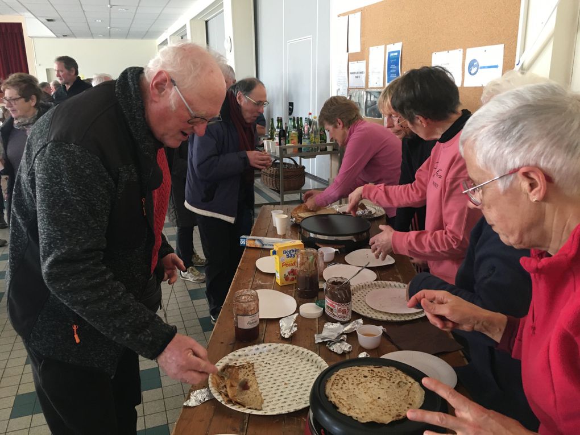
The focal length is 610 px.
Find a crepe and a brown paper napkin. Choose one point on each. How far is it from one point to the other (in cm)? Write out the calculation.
Crepe: at (374, 393), depth: about 150.1 cm
Brown paper napkin: at (421, 338), depth: about 187.3 cm
Gap across the image: about 20.6 cm
Depth gap = 187.3 - 150.1 = 37.2 cm
Distance = sqrt(gap across the image^2 + depth gap^2) = sqrt(20.6^2 + 37.2^2) = 42.5 cm
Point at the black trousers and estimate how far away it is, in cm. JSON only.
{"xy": [223, 253], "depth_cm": 338.5}
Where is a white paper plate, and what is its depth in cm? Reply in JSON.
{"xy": [277, 376], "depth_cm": 171.1}
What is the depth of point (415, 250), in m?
2.225
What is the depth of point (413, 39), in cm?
392.5
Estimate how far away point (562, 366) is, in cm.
133.9
